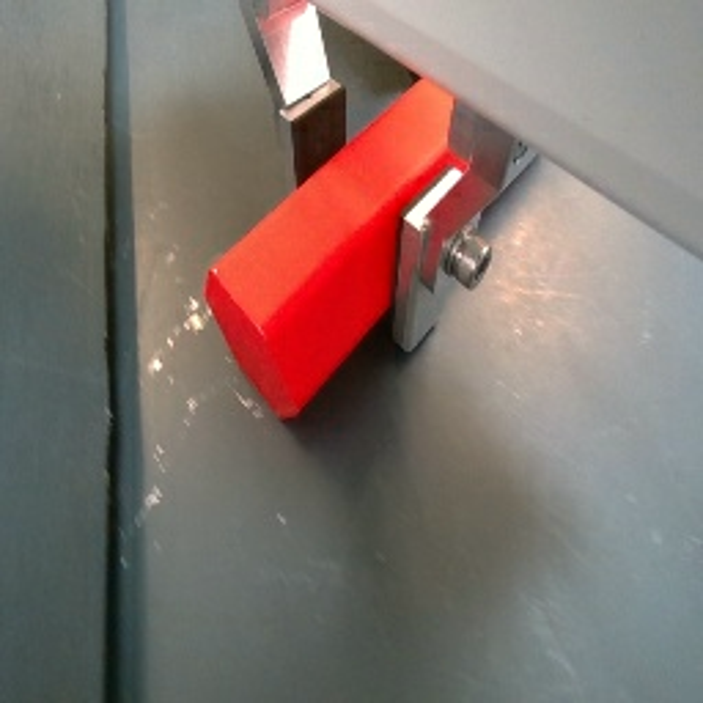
Out of the spot at (x=407, y=262) and the spot at (x=229, y=157), which is closer in? -> spot at (x=407, y=262)
Out of the spot at (x=517, y=671) and the spot at (x=366, y=295), which is closer in? -> spot at (x=517, y=671)
What depth would a depth sensor at the camera report for the spot at (x=635, y=443)? Give it in centimeters. Number only. -> 12.9
